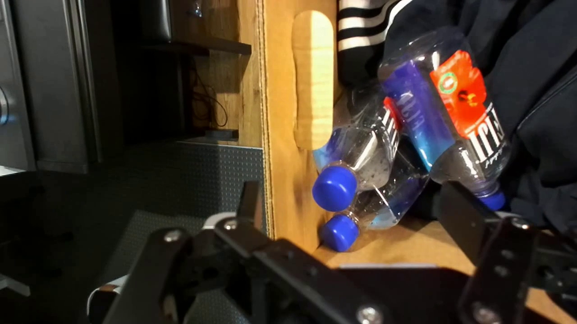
Looking at this photo, what's the depth of the blue cap at pixel 339,231? [cm] A rough figure will do. Tell me briefly. -> Roughly 29 cm from the viewpoint.
Please work out how wide the blue cap at pixel 339,231 is. [cm] A rough figure will do. Tell me briefly. -> That'd be about 3 cm.
